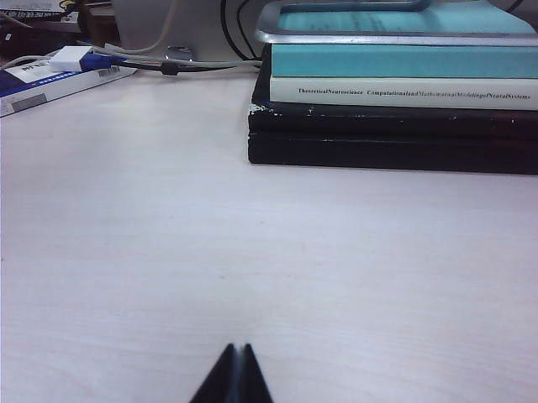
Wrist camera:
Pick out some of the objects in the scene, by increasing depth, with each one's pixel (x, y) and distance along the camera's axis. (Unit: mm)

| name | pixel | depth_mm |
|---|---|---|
| metal tray | [268, 30] | 362 |
| white cardboard box | [30, 85] | 470 |
| white power adapter | [67, 59] | 499 |
| black cable | [168, 68] | 524 |
| white cable | [226, 64] | 548 |

